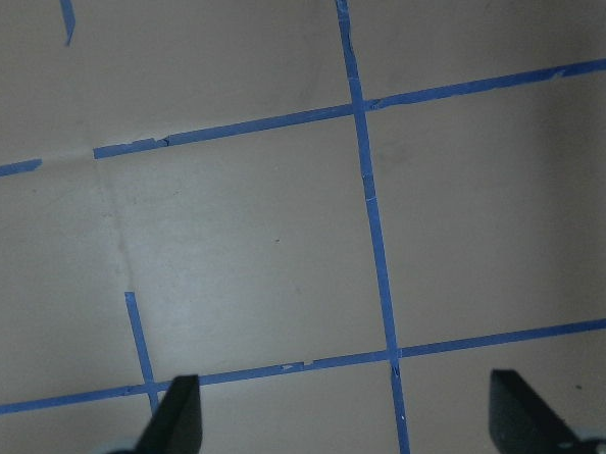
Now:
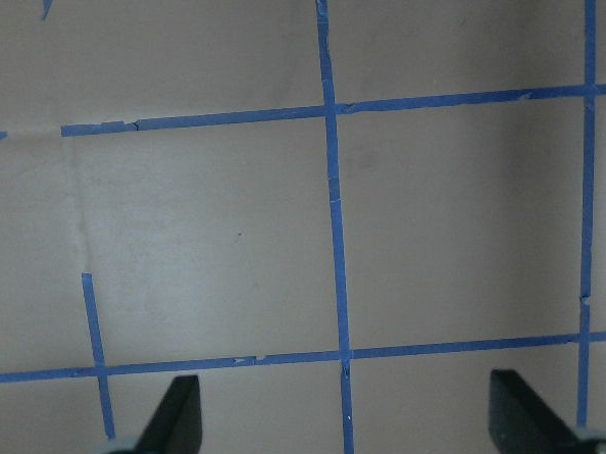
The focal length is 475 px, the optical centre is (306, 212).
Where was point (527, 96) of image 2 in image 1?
[561, 73]
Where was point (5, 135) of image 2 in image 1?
[40, 162]
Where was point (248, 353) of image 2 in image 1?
[295, 359]
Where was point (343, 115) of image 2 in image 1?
[372, 112]
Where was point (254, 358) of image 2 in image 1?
[302, 364]
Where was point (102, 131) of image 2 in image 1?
[133, 149]
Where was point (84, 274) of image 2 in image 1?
[127, 293]
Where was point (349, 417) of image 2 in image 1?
[403, 417]
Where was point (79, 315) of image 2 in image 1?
[125, 334]
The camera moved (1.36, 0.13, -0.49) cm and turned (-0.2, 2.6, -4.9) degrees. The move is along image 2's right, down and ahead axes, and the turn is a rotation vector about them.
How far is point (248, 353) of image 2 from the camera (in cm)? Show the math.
In image 1: (295, 359)
Lens distortion: small
Without the rotation = (295, 359) rotated by (0.2, -2.6, 4.9) degrees = (261, 355)
Disparity in x = 261 − 248 = 13 px
Pixels from centre = 261 − 306 = -45 px
Depth = (focal length × move right − pixels from centre × move ahead) / disparity = (475 × 1.36 − (-45) × (-0.49)) / 13 = (646 − 22.05) / 13 = 623.95 / 13 = 48.0 cm
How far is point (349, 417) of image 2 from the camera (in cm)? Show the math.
In image 1: (403, 417)
Lens distortion: small
Without the rotation = (403, 417) rotated by (0.2, -2.6, 4.9) degrees = (363, 420)
Disparity in x = 363 − 349 = 14 px
Pixels from centre = 363 − 306 = 57 px
Depth = (focal length × move right − pixels from centre × move ahead) / disparity = (475 × 1.36 − 57 × (-0.49)) / 14 = (646 − (-27.93)) / 14 = 673.93 / 14 = 48.1 cm
